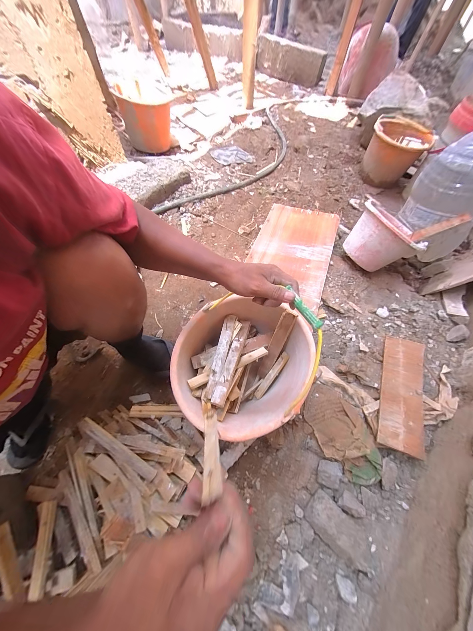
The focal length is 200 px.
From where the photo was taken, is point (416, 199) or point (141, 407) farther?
point (416, 199)

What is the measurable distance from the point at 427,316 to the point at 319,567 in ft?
2.513

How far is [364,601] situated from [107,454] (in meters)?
0.587

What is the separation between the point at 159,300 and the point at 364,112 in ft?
5.713

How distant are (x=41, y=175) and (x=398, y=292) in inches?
40.12

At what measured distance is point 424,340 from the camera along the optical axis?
0.666 metres

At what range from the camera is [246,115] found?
155.2 cm

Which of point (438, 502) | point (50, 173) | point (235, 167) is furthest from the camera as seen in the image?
point (235, 167)

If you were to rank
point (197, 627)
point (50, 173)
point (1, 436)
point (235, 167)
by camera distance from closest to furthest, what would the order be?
point (197, 627), point (50, 173), point (1, 436), point (235, 167)

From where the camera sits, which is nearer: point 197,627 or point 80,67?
point 197,627

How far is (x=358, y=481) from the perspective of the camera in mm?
488

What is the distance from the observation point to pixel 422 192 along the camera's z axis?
0.759m

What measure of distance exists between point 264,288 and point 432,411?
593 mm

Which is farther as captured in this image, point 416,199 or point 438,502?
point 416,199

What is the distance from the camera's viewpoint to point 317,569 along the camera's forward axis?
42.5 cm

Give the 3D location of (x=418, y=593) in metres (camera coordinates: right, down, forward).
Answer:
(0.312, 0.475, 0.349)

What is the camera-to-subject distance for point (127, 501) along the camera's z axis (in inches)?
16.58

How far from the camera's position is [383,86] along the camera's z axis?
4.081 ft

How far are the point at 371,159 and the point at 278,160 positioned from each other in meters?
0.526

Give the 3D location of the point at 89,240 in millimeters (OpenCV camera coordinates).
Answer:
(-179, -91, 248)

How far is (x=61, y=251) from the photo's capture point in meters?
0.227

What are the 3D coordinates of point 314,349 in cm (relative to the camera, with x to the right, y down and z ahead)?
(16.9, 7.5, 44.4)

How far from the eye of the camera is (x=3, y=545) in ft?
1.283
